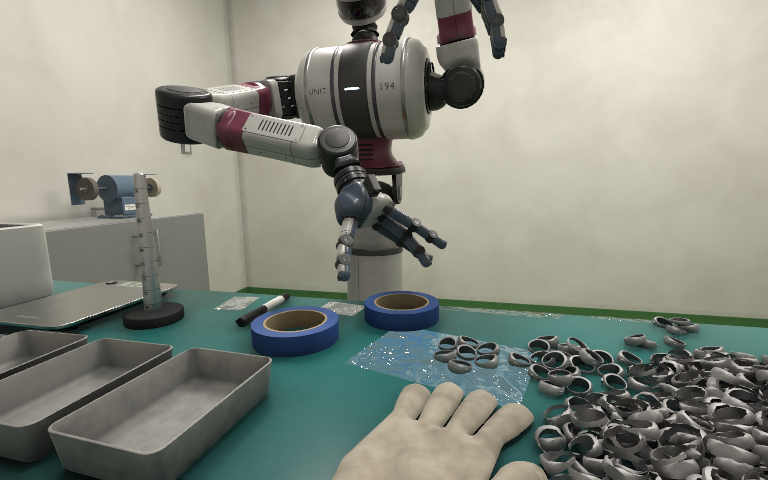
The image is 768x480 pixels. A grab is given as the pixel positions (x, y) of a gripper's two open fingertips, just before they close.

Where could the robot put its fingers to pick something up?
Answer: [[429, 365], [490, 375]]

